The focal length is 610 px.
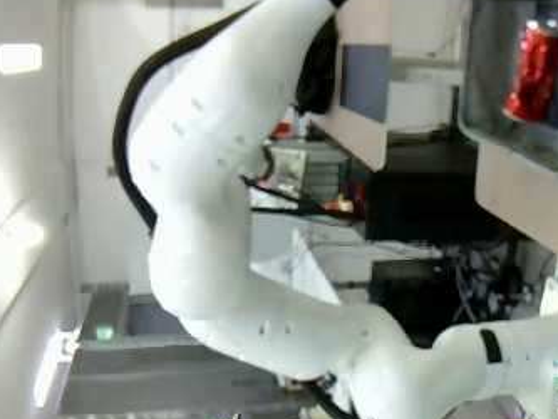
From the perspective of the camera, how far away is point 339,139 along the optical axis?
235.1 centimetres

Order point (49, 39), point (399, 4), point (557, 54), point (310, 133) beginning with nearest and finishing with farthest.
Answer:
point (557, 54), point (310, 133), point (399, 4), point (49, 39)

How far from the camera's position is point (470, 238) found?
2.03 m

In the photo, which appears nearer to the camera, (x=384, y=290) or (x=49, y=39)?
(x=384, y=290)

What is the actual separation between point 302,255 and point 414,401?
1.92 metres

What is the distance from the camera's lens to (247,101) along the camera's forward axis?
1.773 feet

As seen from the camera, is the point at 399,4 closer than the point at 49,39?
Yes

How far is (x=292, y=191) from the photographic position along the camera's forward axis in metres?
2.24

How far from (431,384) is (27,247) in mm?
3993

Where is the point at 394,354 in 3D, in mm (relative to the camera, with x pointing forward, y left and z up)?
(794, -152, -192)

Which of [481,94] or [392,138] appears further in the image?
[392,138]

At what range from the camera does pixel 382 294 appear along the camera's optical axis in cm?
285.5

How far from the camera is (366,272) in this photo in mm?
3005

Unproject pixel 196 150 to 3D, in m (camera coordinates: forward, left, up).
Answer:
(0.558, 0.075, 0.054)

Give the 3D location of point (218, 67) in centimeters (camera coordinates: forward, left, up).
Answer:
(53.6, 5.5, 12.5)

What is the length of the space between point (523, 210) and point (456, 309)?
222.8cm

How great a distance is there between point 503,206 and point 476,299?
2.01 meters

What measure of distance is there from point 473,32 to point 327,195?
59.56 inches

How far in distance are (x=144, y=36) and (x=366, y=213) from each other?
4564 millimetres

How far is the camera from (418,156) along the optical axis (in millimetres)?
2126

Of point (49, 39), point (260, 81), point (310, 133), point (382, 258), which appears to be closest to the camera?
point (260, 81)

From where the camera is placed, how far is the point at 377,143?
6.272 ft

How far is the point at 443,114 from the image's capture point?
10.087 feet
